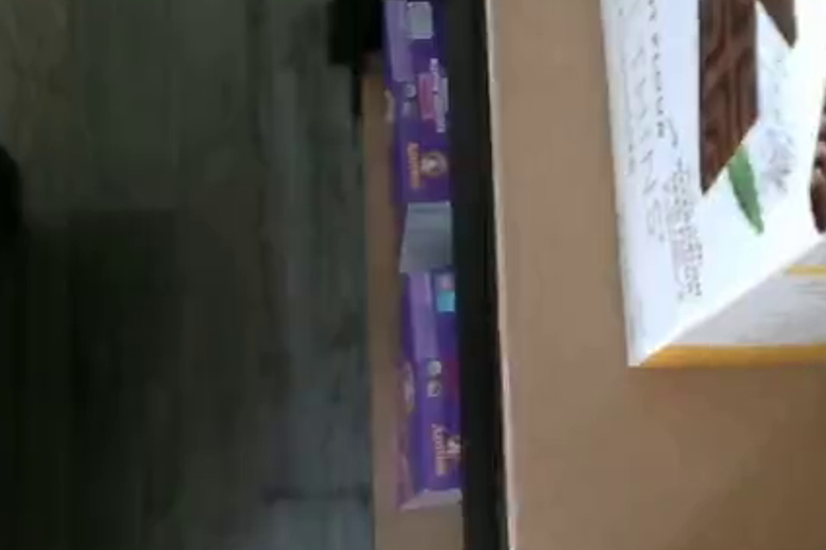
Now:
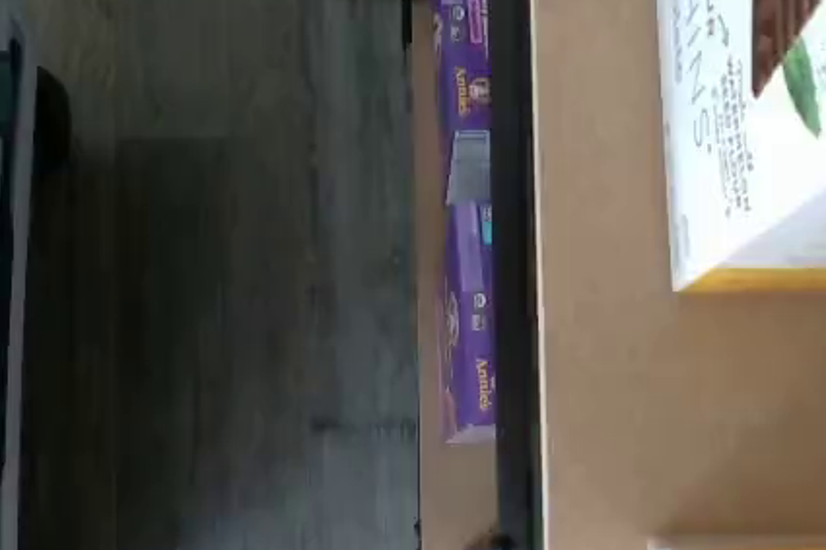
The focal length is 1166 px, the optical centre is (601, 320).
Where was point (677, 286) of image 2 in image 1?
[633, 361]
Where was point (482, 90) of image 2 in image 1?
[434, 164]
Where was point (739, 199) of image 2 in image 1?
[690, 285]
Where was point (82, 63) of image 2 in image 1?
[32, 139]
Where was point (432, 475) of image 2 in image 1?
[387, 543]
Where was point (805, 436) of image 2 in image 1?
[756, 501]
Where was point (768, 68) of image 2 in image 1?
[714, 171]
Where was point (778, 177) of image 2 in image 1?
[725, 269]
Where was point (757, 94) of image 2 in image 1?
[704, 192]
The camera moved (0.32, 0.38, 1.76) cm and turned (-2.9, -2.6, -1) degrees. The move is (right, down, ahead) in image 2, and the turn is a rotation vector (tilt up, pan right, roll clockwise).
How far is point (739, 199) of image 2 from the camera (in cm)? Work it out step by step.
Match in image 1: (690, 285)
Lens distortion: small
Corrected for the turn = (690, 285) rotated by (2.9, 2.6, 1) degrees = (745, 228)
Parallax in y = 228 - 199 = 29 px
Pixels from centre = 228 - 320 = -92 px
Depth = (focal length * move down - pixels from centre * move ahead) / parallax = (1166 * 0.38 - (-92) * 1.76) / 29 = (443.08 - (-161.92)) / 29 = 605 / 29 = 20.9 cm
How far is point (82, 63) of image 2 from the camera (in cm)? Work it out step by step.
Match in image 1: (32, 139)
Lens distortion: small
Corrected for the turn = (32, 139) rotated by (2.9, 2.6, 1) degrees = (95, 73)
Parallax in x = 95 - 82 = 13 px
Pixels from centre = 95 - 601 = -506 px
Depth = (focal length * move right - pixels from centre * move ahead) / parallax = (1166 * 0.32 - (-506) * 1.76) / 13 = (373.12 - (-890.56)) / 13 = 1263.68 / 13 = 97.2 cm
